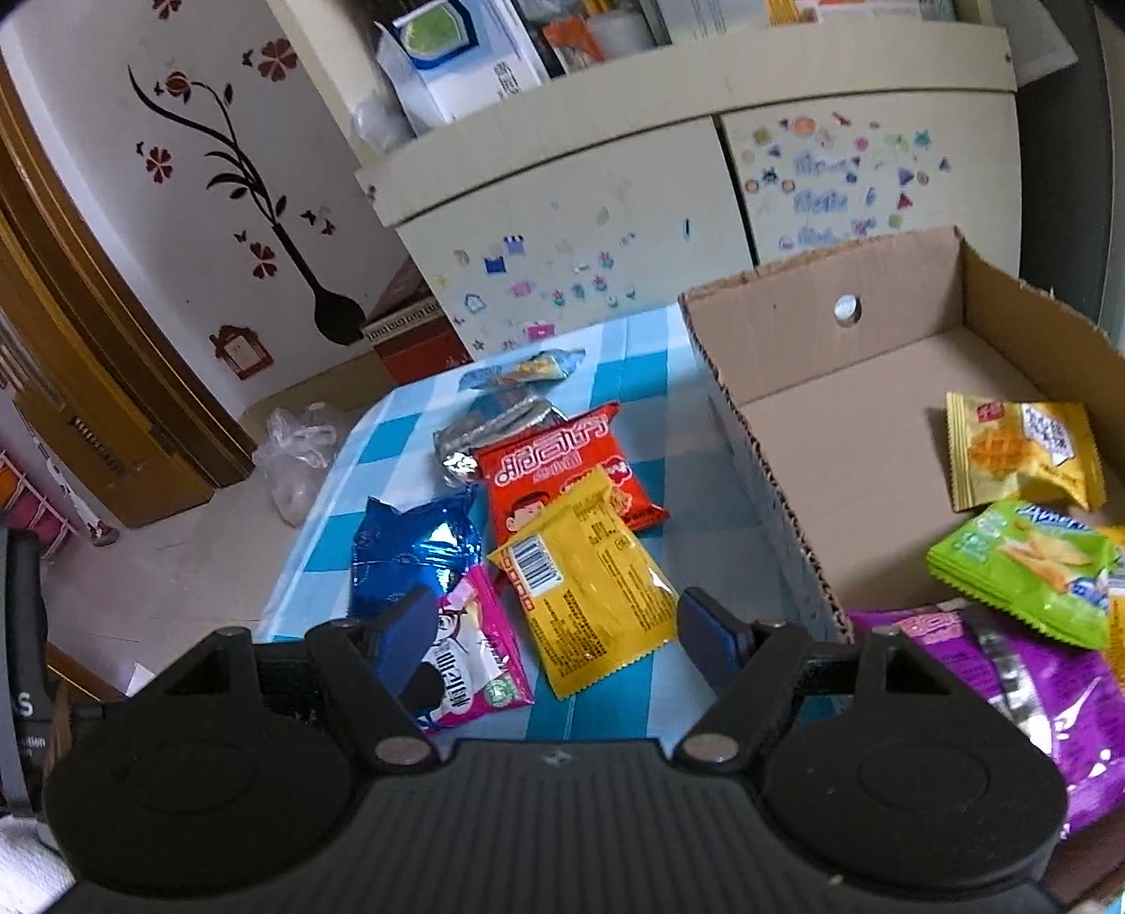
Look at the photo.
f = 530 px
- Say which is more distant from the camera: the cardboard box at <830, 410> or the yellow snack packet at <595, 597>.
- Comparing the cardboard box at <830, 410> with the yellow snack packet at <595, 597>, the object at greater depth is the cardboard box.
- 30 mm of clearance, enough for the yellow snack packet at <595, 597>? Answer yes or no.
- no
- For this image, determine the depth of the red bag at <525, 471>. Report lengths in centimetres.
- Along the camera's viewing axis, the red bag at <525, 471> is 28.7 cm out.
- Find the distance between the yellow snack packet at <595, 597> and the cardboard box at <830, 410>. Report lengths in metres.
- The Euclidean distance from the yellow snack packet at <595, 597> to the cardboard box at <830, 410> measures 0.158 m.
